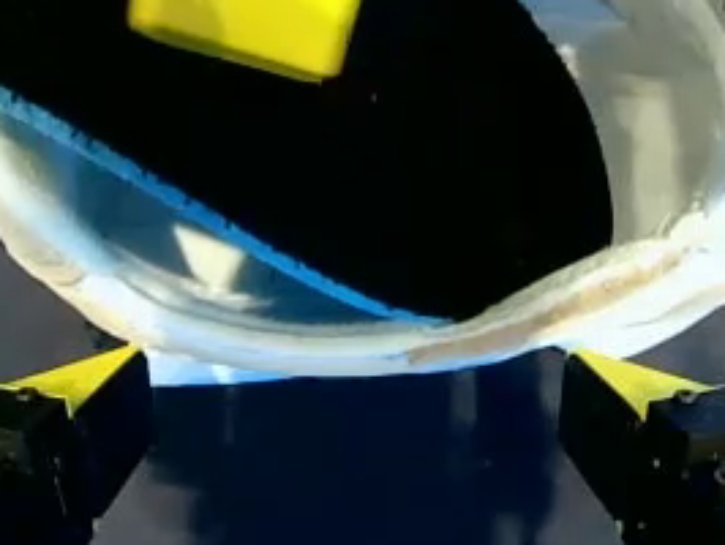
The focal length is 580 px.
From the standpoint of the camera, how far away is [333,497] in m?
0.183

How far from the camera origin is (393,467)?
0.608ft

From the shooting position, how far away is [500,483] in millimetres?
186

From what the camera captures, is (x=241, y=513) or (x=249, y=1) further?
(x=241, y=513)

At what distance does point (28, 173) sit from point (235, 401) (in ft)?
0.394

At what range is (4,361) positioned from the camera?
0.600 feet

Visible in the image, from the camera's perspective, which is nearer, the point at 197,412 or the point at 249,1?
the point at 249,1

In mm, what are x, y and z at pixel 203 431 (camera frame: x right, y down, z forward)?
(-52, 55, 184)

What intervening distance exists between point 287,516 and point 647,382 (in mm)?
128

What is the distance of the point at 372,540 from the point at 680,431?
131 millimetres

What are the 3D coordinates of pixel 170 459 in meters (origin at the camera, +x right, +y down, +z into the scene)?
(-0.063, 0.066, 0.182)

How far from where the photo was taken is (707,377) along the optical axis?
0.193 m

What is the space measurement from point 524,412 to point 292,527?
3.39 inches

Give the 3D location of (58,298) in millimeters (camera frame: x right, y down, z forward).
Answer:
(-108, 14, 188)

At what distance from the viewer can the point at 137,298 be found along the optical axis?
3.84 inches

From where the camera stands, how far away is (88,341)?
0.186 metres

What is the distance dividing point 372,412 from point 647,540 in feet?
0.375

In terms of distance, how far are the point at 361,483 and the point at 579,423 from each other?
91mm

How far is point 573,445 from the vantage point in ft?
0.389

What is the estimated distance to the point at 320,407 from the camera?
188 mm

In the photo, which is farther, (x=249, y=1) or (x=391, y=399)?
(x=391, y=399)
